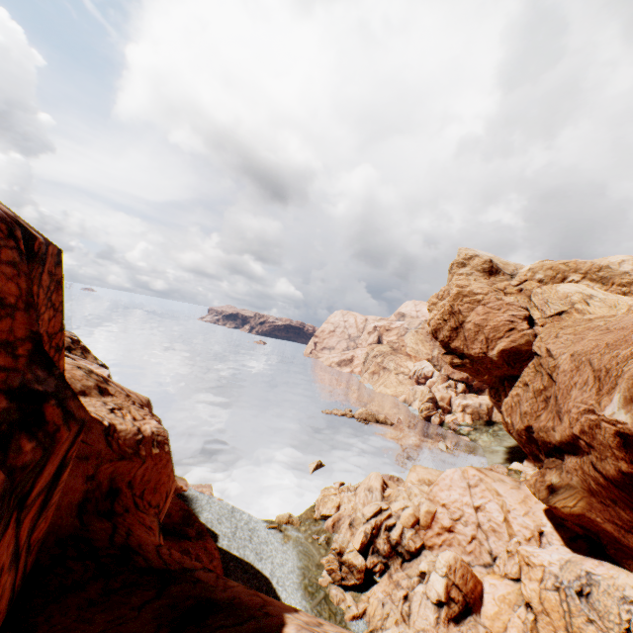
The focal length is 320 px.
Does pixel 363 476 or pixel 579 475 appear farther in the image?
pixel 363 476

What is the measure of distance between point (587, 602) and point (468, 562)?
961 cm

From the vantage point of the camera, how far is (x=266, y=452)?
4850cm

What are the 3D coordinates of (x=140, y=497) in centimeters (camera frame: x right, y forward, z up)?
(-659, 1188, -677)

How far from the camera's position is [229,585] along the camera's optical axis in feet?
28.0

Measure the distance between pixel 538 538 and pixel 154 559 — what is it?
91.9ft

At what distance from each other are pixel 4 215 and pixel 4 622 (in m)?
7.54

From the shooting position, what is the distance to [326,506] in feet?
112

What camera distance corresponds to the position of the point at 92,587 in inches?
284

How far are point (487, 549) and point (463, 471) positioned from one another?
592 cm

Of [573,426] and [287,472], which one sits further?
[287,472]

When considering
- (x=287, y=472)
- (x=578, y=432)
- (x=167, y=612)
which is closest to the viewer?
(x=167, y=612)

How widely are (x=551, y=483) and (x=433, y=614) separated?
12.3 m

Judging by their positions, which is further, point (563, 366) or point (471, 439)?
point (471, 439)

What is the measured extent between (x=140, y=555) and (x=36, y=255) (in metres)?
8.30

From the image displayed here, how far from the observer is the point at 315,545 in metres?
30.1

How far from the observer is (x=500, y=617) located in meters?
22.2

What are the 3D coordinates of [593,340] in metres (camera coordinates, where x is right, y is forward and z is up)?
(18.11, 20.66, -1.58)

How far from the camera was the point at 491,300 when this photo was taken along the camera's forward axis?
54.4m

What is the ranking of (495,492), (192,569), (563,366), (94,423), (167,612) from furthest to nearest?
(495,492)
(563,366)
(94,423)
(192,569)
(167,612)

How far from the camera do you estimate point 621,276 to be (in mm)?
50125

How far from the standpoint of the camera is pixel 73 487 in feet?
30.3

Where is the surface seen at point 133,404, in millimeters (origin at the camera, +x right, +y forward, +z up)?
(-9574, 16516, -4568)
